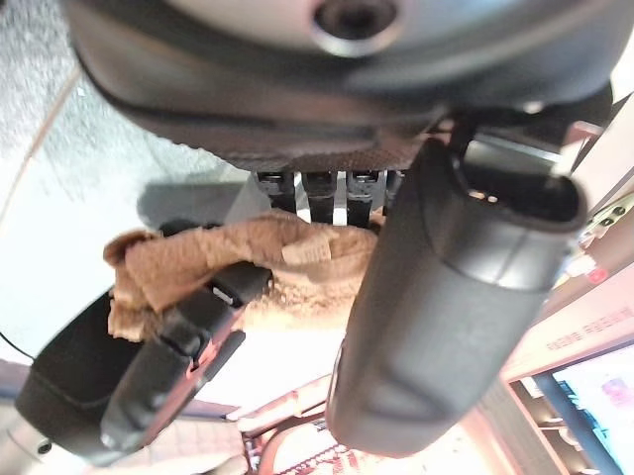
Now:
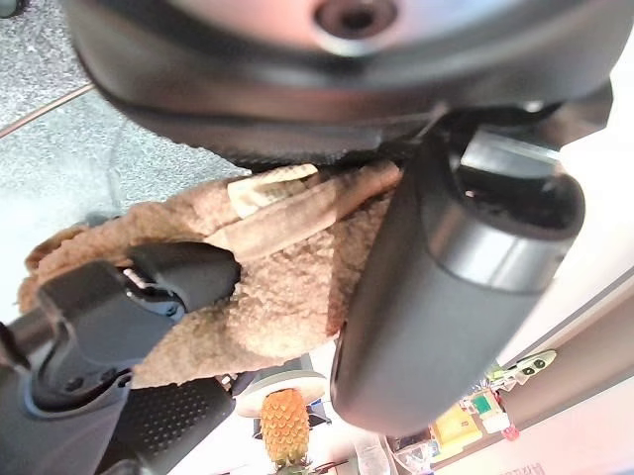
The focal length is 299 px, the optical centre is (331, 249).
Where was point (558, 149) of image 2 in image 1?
on the gripper
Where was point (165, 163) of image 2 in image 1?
hidden
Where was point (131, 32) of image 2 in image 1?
on the gripper
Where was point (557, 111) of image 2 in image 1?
on the gripper
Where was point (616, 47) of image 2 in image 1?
on the gripper
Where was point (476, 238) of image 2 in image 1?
moved
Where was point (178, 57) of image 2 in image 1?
on the gripper
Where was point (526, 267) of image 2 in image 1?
on the gripper
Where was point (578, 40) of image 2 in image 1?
on the gripper
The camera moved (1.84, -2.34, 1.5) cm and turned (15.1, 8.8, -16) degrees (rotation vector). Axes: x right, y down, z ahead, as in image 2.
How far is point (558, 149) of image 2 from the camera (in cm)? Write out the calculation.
In image 1: it moves with the camera, so can't triangulate
Depth ~ 5.6 cm
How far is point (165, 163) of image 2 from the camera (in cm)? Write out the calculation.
In image 1: hidden, so can't triangulate
Depth ~ 59.0 cm
